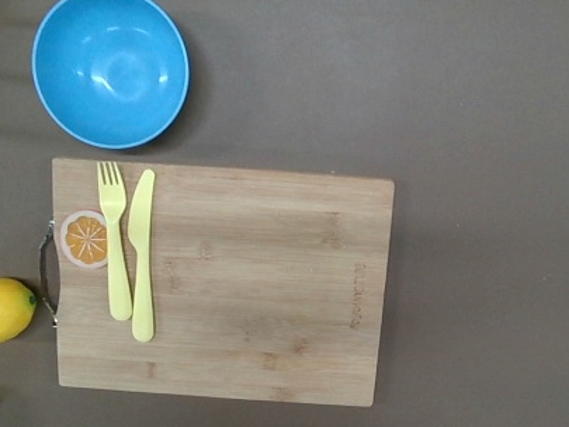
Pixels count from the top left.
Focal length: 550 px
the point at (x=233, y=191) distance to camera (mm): 528
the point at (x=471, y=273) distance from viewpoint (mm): 543
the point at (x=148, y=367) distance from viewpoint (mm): 561
